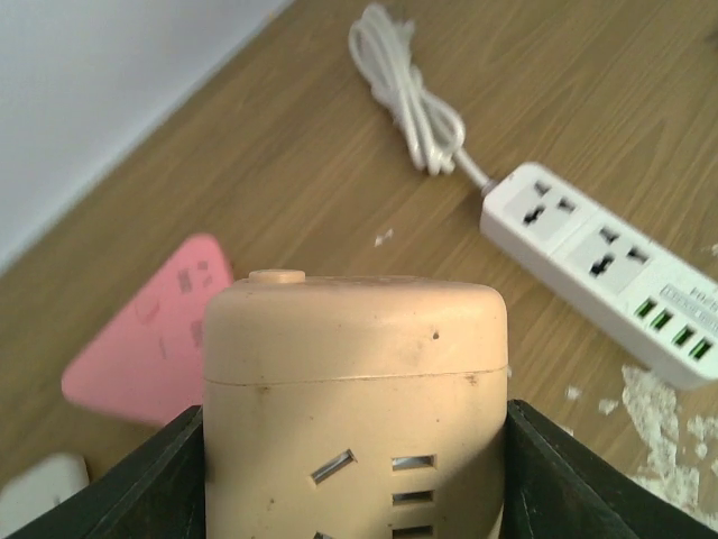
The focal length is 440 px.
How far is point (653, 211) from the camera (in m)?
0.290
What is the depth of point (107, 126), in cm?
41.2
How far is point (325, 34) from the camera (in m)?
0.430
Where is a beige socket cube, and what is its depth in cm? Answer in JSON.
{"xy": [353, 371], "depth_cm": 7.4}
